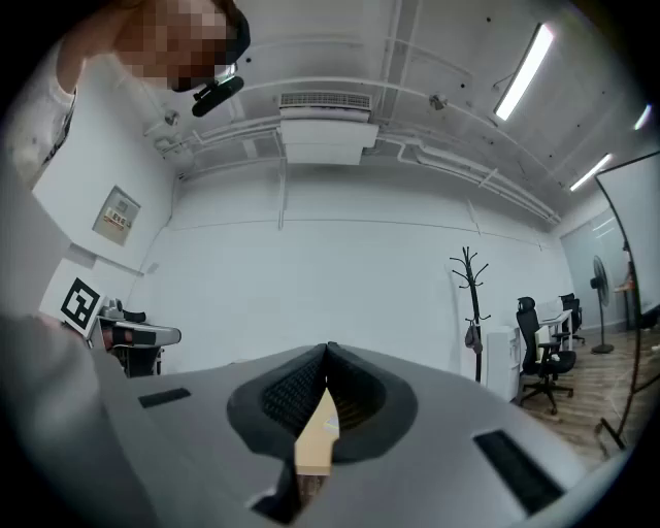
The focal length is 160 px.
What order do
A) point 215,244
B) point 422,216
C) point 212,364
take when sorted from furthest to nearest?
point 422,216, point 215,244, point 212,364

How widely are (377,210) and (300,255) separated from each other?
0.971m

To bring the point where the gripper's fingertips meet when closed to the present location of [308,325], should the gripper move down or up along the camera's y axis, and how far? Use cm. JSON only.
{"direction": "down", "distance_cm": 43.3}

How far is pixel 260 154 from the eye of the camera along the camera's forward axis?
170.3cm

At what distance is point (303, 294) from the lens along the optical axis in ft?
4.275

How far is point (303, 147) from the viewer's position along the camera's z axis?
140.3 cm

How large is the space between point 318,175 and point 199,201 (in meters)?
1.597

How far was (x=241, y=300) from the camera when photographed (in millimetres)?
1259

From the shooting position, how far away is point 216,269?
134.0cm

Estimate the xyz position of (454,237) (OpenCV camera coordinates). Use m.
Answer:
(1.503, -0.341, 1.553)

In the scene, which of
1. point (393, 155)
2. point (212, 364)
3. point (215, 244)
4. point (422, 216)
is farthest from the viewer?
point (393, 155)

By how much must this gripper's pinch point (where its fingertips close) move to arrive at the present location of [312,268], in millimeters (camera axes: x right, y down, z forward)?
(-133, -30, 1275)

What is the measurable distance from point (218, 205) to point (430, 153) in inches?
98.26

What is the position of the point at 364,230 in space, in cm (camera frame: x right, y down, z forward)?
(36.2, -36.1, 152.9)

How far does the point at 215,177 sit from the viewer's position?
1.756m

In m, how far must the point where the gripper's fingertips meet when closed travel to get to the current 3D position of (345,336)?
1.223

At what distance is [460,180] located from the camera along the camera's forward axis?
1.931 meters

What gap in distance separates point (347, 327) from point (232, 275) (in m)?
1.136

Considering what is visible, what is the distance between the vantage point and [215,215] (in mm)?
1541

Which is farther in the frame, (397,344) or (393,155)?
(393,155)

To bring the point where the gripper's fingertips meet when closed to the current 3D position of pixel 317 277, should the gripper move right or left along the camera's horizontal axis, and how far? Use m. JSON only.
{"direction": "left", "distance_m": 0.094}

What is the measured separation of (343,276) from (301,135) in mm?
1453

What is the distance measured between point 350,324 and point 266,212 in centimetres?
138.4

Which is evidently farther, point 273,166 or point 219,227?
point 273,166

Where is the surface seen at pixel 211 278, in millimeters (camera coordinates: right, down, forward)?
(-1138, 125, 1309)

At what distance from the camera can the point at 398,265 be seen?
141.4 cm

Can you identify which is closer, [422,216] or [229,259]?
[229,259]
